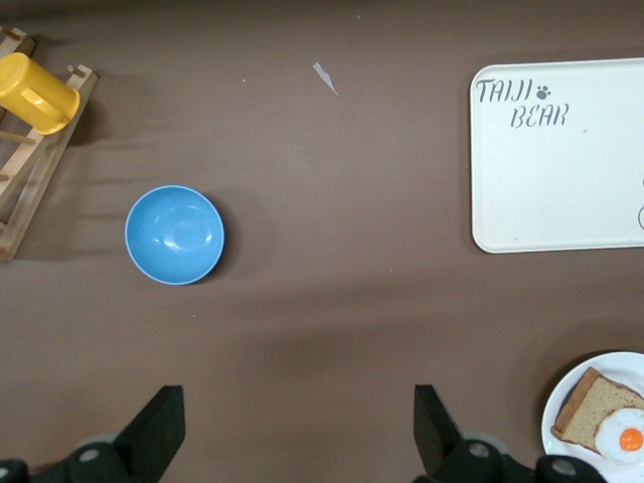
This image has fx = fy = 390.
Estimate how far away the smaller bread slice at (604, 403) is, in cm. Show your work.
True span: about 10.6 cm
Edge pixels: (580, 444), (618, 382)
Apparent span = sqrt((618 - 580)^2 + (444 - 382)^2) = 73 px
Distance from the camera = focal length * true span / apparent span = 390 * 10.6 / 73 = 56.6 cm
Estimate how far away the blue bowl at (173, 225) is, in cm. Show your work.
True span: about 13.5 cm
Edge pixels: (174, 185), (174, 284)
Apparent span = 284 - 185 = 99 px
Distance from the camera = focal length * true span / apparent span = 390 * 13.5 / 99 = 53.2 cm
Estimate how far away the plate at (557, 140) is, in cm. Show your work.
True span: about 26.5 cm
Edge pixels: (556, 63), (559, 250)
Apparent span = sqrt((559 - 556)^2 + (250 - 63)^2) = 187 px
Distance from the camera = focal length * true span / apparent span = 390 * 26.5 / 187 = 55.3 cm
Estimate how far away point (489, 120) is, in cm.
55.2
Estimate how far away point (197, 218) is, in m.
0.556
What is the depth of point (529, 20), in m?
0.541
